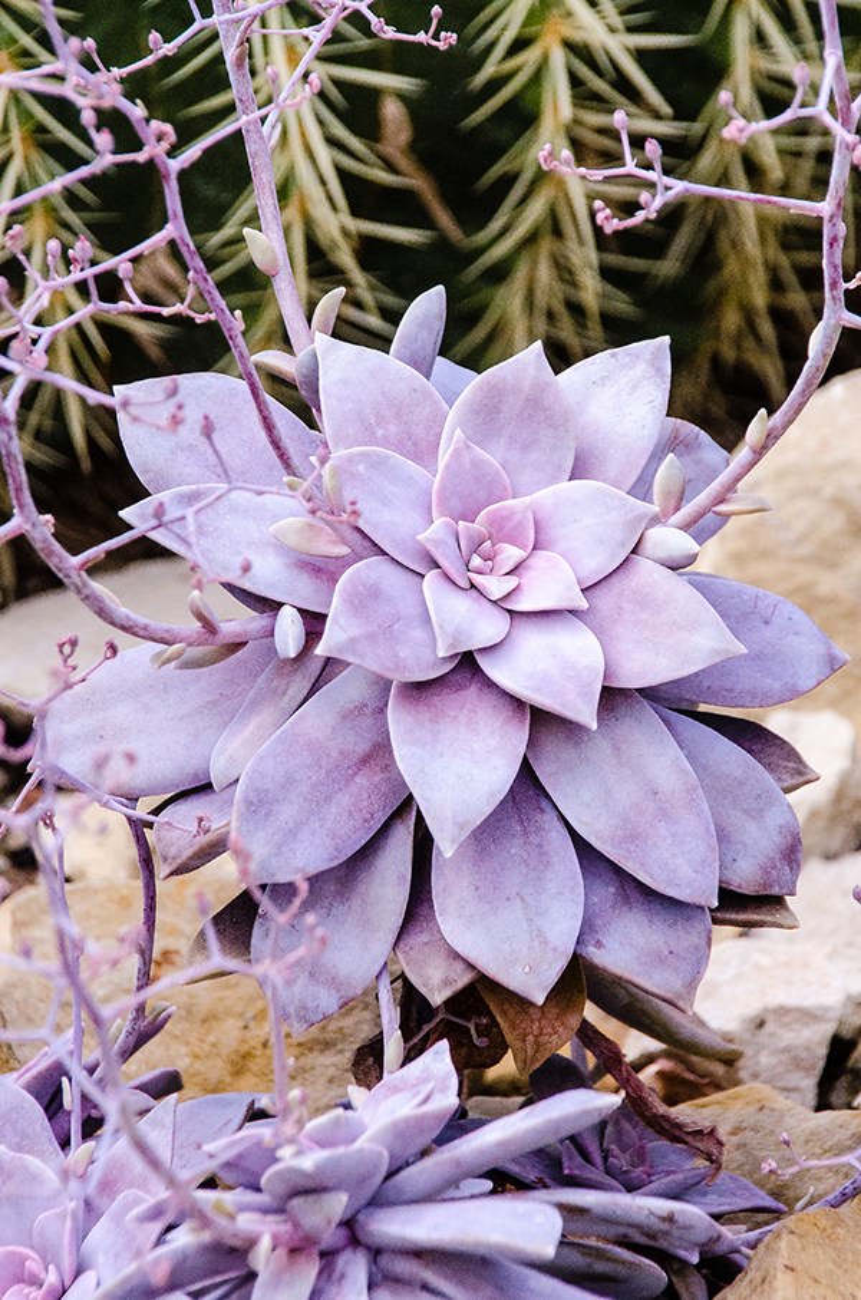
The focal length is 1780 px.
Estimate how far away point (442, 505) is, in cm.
35.7
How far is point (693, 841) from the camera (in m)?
0.34
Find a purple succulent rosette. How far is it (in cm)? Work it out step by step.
Pixel: (454, 675)
Opposite edges: (121, 422), (787, 893)
Apparent size = sqrt((787 - 121)^2 + (893 - 422)^2) = 816 px
Real size: about 16.0 cm
Distance = focal length * real size / apparent size = 1780 * 16.0 / 816 = 34.9 cm
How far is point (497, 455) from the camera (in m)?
0.37
